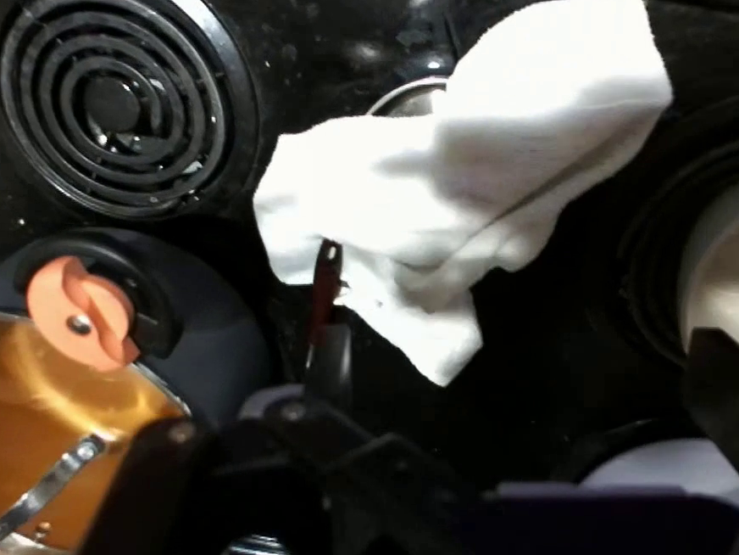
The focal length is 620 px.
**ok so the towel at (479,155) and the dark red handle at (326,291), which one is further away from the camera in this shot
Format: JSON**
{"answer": "dark red handle"}

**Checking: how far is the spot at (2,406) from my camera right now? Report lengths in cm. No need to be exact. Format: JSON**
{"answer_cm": 50}

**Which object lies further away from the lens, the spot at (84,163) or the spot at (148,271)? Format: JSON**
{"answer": "spot at (84,163)"}

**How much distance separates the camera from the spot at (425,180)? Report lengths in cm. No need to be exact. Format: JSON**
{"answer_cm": 39}

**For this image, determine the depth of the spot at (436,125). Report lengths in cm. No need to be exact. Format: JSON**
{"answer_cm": 38}

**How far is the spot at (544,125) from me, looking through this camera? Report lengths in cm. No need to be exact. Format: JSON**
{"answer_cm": 35}

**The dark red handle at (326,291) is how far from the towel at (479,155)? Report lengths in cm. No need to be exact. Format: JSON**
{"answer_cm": 15}

